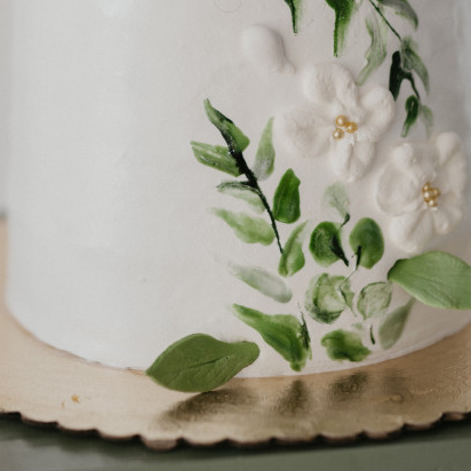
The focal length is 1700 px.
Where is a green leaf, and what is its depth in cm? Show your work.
Location: (201, 362)
Edge pixels: (146, 373), (258, 351)
Size in the image = √((258 − 146)² + (373 − 351)²) = 114 px
Physical size ≈ 3.8 cm
Depth = focal length × physical size / size in the image = 1700 × 3.8 / 114 = 56.7 cm
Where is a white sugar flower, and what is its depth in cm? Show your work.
Location: (337, 120)
Edge pixels: (303, 70), (368, 165)
Size in the image = √((368 − 303)² + (165 − 70)²) = 115 px
Physical size ≈ 3.9 cm
Depth = focal length × physical size / size in the image = 1700 × 3.9 / 115 = 57.7 cm
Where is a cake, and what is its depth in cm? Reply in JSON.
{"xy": [244, 138], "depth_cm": 57.5}
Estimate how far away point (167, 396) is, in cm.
57.6
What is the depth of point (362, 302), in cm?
59.4
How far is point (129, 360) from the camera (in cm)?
59.5
